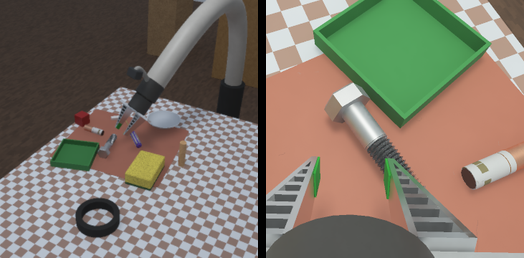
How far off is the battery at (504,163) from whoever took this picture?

22.3 cm

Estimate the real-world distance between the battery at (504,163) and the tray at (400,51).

12.9 cm

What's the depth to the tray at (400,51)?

26.5 cm

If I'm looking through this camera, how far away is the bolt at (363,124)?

20.8 cm

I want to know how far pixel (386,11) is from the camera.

27.9 cm

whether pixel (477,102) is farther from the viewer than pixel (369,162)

Yes

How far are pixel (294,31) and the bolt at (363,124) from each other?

12.5 cm

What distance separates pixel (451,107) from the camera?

25.5 cm

